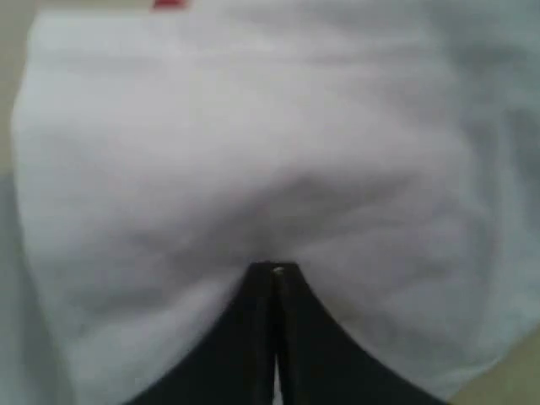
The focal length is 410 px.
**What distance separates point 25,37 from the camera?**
17.2cm.

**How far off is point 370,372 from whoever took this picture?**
6.6cm.

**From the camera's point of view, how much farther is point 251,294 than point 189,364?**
2.6cm.

